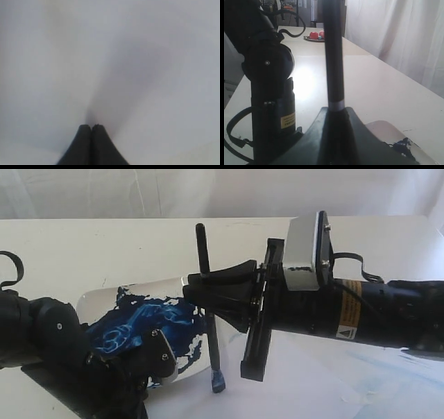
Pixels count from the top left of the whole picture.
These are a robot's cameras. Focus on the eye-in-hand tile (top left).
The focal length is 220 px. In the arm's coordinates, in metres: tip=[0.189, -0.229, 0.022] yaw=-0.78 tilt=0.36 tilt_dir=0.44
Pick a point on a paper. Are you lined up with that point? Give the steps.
Paper: pixel (56, 50)
Spot straight below the gripper: (89, 139)
Gap right in the image ≈ -0.018 m
Gap up in the image ≈ 0.048 m
Image right, in the arm's axes = (cos(yaw), sin(yaw)) = (cos(-0.78), sin(-0.78)) = (0.711, -0.703)
Image up, in the arm's axes = (-sin(yaw), cos(yaw)) = (0.703, 0.711)
Move = gap right * image right + gap up * image up = -0.018 * (0.711, -0.703) + 0.048 * (0.703, 0.711) = (0.021, 0.047) m
Target = tip + move = (0.189, -0.229) + (0.021, 0.047) = (0.210, -0.182) m
Length of the move = sqrt(0.021^2 + 0.047^2) = 0.051 m
Lined up (within 0.02 m)? 0.051 >= 0.02, so no
